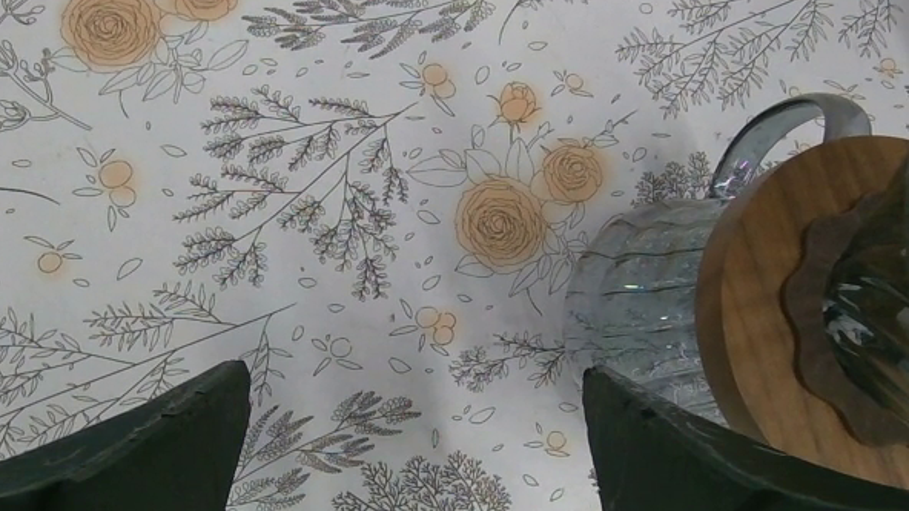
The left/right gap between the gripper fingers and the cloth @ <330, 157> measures 36 mm to the left.
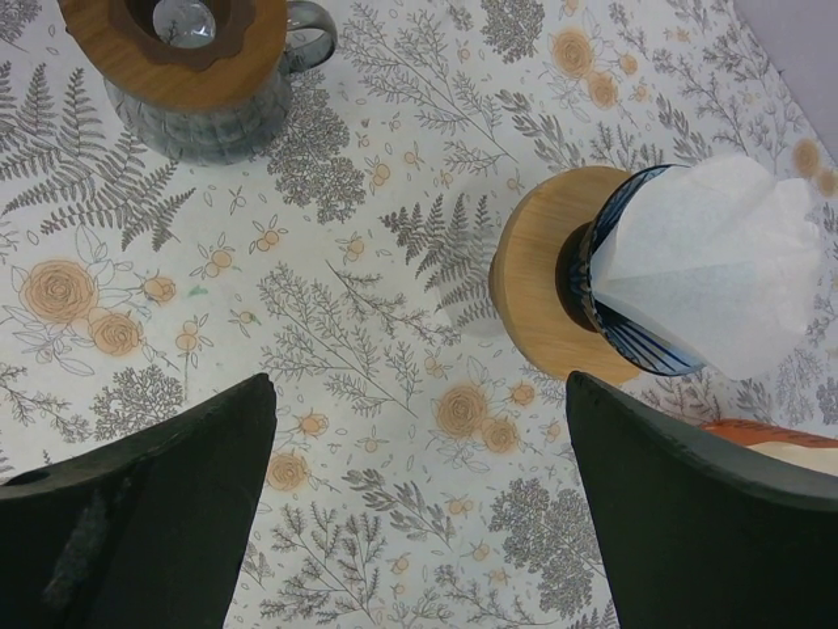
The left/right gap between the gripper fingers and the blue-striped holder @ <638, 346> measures 99 mm to the right.
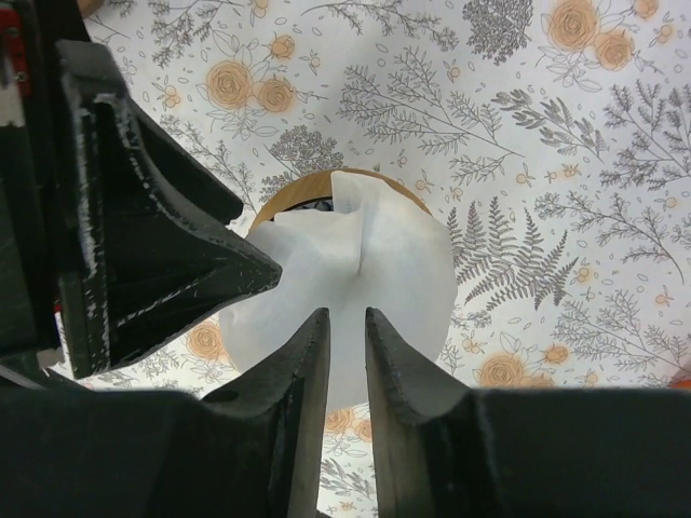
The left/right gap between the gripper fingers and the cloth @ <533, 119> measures 160 mm to the right.
